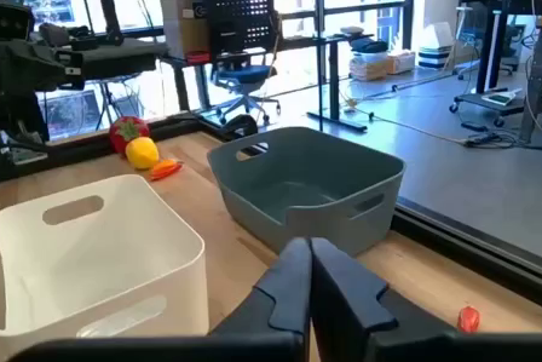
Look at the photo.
Measured from the camera, the translucent grey bin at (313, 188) is 500 millimeters away.
